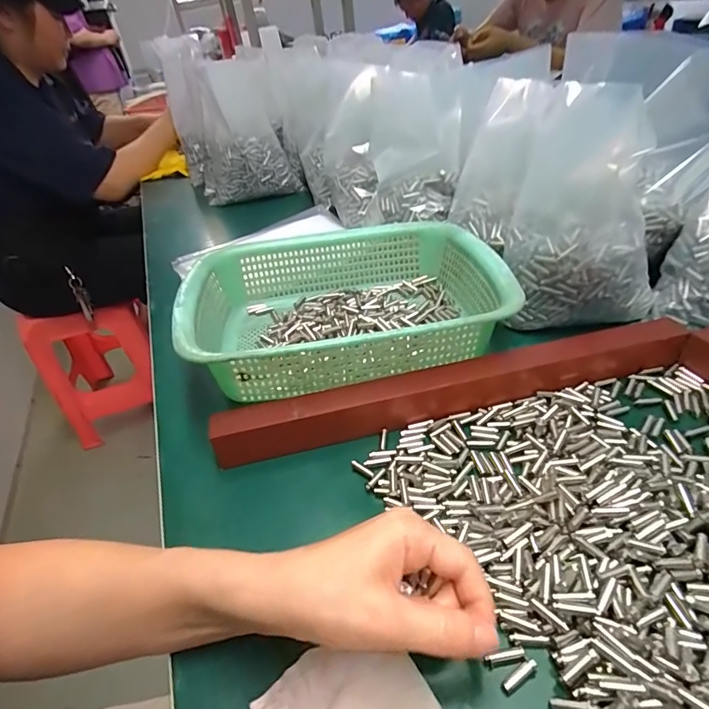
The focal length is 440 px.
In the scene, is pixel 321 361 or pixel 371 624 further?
pixel 321 361

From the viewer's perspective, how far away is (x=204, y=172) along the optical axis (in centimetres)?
93.5

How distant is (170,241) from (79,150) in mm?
371

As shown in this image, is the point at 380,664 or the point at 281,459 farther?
the point at 281,459

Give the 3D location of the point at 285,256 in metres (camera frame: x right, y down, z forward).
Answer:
(-0.079, -0.113, 0.513)

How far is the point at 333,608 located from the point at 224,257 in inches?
15.70

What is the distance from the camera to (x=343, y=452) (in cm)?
35.6

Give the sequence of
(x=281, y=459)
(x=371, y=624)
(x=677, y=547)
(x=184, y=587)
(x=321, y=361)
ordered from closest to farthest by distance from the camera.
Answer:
(x=371, y=624) → (x=184, y=587) → (x=677, y=547) → (x=281, y=459) → (x=321, y=361)

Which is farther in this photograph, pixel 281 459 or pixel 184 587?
pixel 281 459

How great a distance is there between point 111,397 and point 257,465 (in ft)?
4.01

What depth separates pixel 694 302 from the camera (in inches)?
16.14

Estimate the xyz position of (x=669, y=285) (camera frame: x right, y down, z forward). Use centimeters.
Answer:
(31.1, -6.8, 43.9)

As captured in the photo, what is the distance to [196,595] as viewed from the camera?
0.731 feet

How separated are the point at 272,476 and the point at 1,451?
1.46m

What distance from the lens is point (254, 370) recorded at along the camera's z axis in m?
0.36

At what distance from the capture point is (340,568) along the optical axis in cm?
21.2

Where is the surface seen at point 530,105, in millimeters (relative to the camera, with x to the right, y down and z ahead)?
(163, -232, 413)

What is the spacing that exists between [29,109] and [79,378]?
0.94 meters

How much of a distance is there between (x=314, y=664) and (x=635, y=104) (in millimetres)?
472

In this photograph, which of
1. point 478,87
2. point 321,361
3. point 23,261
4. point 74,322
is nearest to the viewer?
point 321,361

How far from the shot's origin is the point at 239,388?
14.64 inches

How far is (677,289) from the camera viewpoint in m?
0.43

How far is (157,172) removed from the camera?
3.485 ft
